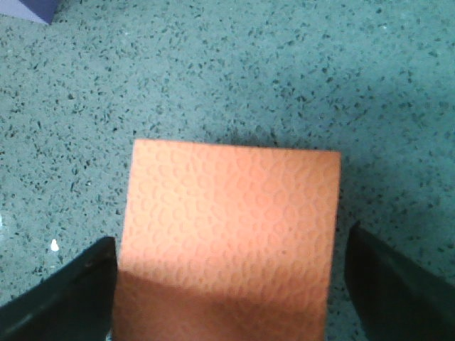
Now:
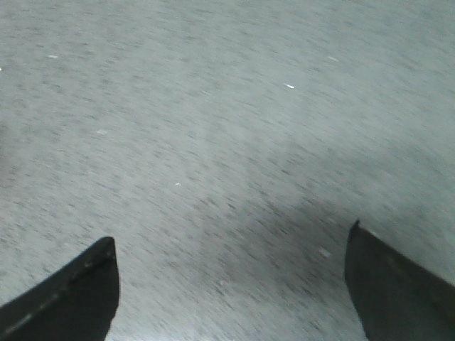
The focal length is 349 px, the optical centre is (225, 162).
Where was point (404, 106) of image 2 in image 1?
out of view
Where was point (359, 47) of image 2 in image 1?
out of view
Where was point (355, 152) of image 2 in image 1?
out of view
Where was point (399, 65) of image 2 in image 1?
out of view
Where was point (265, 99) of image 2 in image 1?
out of view
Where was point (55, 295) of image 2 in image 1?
on the gripper
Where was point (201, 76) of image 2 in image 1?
out of view
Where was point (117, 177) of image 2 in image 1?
out of view
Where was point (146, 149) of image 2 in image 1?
out of view
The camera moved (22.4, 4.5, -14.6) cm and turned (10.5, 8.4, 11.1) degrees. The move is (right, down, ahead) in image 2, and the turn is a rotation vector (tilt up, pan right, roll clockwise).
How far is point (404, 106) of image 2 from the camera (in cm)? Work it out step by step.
Match in image 1: out of view, so can't triangulate
Depth ≈ 28.5 cm
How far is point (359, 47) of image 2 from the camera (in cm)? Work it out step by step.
Match in image 1: out of view, so can't triangulate
Depth ≈ 30.5 cm
